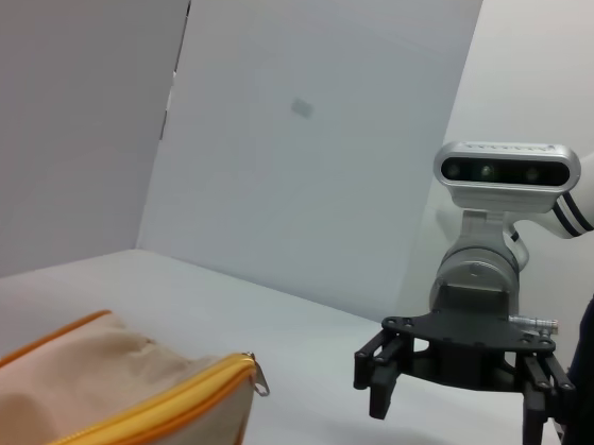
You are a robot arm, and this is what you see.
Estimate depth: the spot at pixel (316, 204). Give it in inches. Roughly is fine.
37 inches.

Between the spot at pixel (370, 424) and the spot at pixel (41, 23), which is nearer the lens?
The spot at pixel (370, 424).

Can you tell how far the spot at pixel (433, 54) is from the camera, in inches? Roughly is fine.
35 inches.

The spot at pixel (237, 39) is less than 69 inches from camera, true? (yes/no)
Yes.

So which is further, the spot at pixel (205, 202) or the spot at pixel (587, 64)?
The spot at pixel (587, 64).

